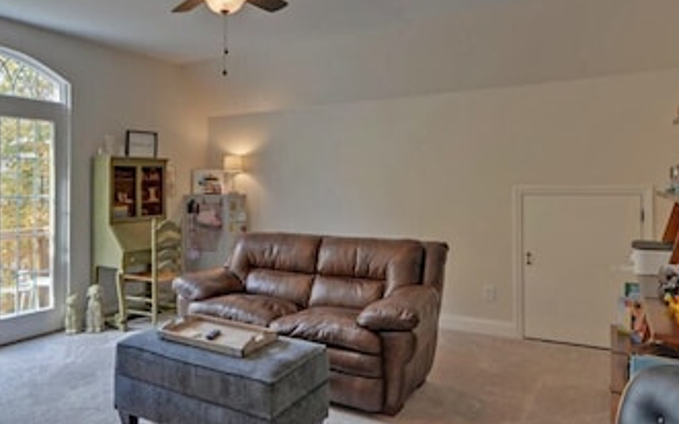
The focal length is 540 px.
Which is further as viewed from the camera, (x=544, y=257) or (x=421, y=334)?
(x=544, y=257)

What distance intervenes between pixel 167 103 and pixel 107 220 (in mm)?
1704

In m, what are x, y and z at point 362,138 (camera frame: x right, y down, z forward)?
(0.17, -0.78, 5.73)

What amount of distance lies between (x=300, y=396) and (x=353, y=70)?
11.5 ft

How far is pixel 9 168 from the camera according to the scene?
4.11 meters

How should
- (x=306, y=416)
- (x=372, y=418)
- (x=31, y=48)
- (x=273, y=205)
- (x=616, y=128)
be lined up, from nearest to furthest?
(x=306, y=416) → (x=372, y=418) → (x=31, y=48) → (x=616, y=128) → (x=273, y=205)

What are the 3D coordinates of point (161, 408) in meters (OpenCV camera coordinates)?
(-0.99, 1.07, 2.83)

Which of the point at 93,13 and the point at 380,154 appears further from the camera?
the point at 380,154

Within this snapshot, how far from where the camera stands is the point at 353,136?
5.76m

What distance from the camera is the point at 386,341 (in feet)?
11.3

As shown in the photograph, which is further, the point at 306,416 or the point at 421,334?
the point at 421,334

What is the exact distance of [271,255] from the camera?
4.58m

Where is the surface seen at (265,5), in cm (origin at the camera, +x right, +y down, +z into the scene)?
(-45, -123, 309)

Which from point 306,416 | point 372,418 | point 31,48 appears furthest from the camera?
point 31,48

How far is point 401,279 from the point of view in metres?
4.08

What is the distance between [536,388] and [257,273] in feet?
6.93

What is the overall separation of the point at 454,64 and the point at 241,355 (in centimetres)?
344

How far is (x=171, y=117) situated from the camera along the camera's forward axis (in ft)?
19.5

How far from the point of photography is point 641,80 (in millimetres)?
4844

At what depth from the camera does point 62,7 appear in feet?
12.3

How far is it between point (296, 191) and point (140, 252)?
6.12ft

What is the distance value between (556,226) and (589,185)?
0.42 m

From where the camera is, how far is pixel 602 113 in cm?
497
